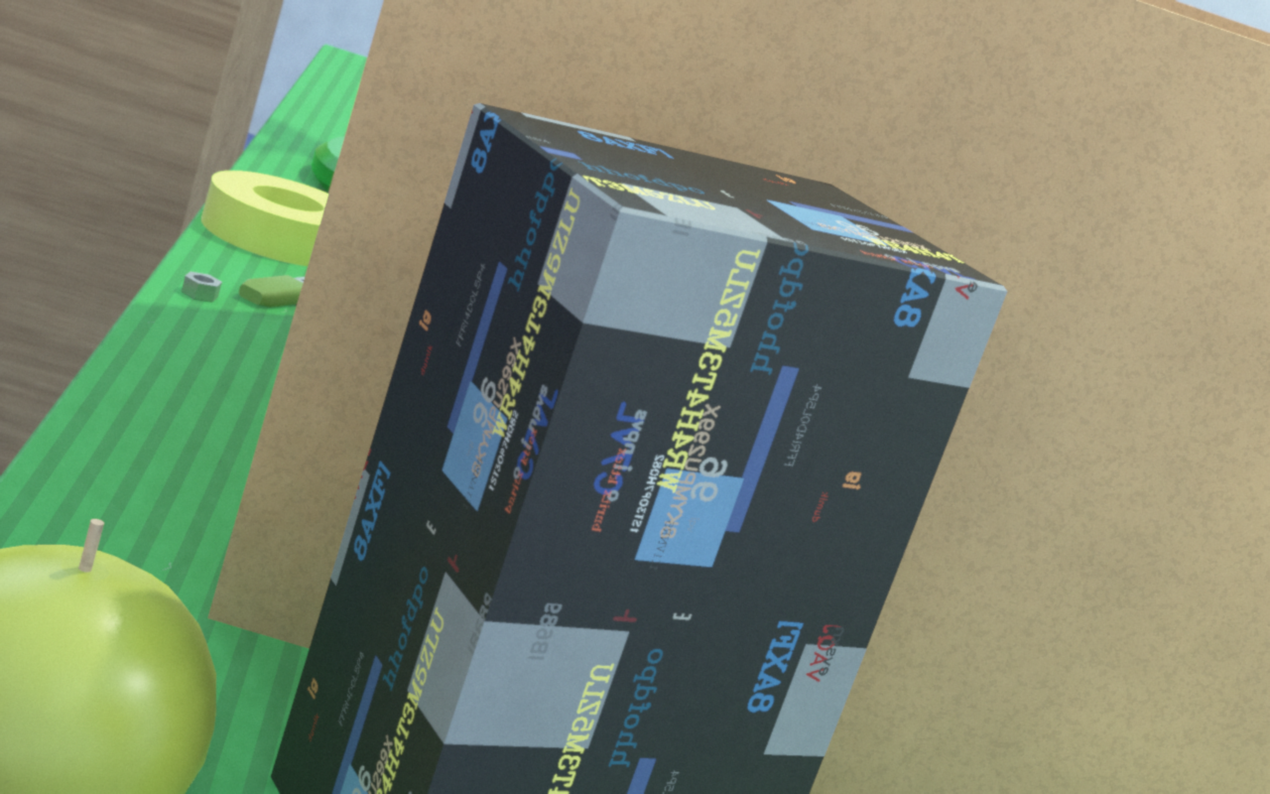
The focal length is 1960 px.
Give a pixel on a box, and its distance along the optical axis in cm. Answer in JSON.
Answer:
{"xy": [632, 477], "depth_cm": 36.7}

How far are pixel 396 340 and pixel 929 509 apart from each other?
0.14 metres

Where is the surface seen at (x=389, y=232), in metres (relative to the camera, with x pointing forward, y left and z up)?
(0.475, 0.060, 0.040)

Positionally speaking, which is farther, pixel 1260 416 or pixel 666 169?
pixel 1260 416

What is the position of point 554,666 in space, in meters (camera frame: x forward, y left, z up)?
(0.377, 0.016, -0.052)

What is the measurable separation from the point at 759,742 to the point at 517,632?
0.228 feet

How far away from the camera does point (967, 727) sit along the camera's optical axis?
0.51 meters

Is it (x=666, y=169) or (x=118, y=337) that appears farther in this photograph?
(x=118, y=337)

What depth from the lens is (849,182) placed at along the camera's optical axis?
470 millimetres

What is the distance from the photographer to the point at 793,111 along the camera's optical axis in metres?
0.47

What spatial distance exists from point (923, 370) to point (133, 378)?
34.1cm

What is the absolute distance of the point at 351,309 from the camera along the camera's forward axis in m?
0.48

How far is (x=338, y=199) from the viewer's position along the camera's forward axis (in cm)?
47.2

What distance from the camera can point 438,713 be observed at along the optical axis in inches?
14.82

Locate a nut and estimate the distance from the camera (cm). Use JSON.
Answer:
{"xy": [201, 287], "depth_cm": 74.6}

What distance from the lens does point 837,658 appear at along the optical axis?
0.41 meters

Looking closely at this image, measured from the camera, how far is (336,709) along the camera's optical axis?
16.35 inches

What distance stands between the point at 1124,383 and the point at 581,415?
0.601 feet

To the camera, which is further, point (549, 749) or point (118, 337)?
point (118, 337)
